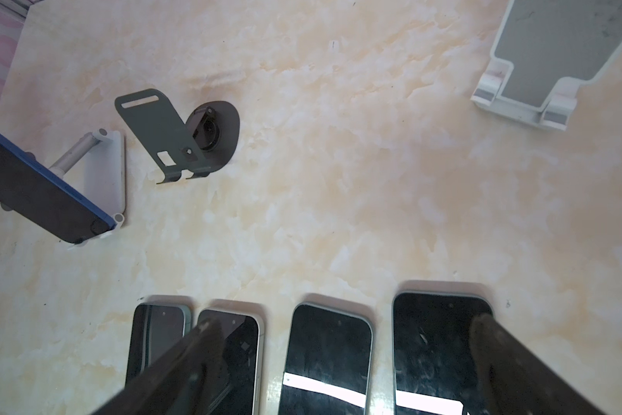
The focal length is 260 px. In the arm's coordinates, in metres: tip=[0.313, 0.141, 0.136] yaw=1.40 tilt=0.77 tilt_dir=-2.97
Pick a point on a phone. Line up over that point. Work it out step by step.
Phone: pixel (329, 346)
Spot straight below the gripper: (391, 288)
Error right in the picture ≈ -0.050 m
Error up in the picture ≈ -0.041 m
Picture right, in the arm's axes = (cos(yaw), sin(yaw)) = (cos(1.40), sin(1.40)) = (0.170, 0.985)
Picture up, in the arm's axes = (-sin(yaw), cos(yaw)) = (-0.985, 0.170)
Move = error right × picture right + error up × picture up = -0.050 × (0.170, 0.985) + (-0.041) × (-0.985, 0.170) = (0.032, -0.056) m
Goal = tip + move = (0.313, 0.141) + (0.032, -0.056) = (0.345, 0.085) m
Distance to move = √(0.032² + (-0.056)²) = 0.064 m
Already lined up (within 0.02 m)? 0.064 ≥ 0.02, so no
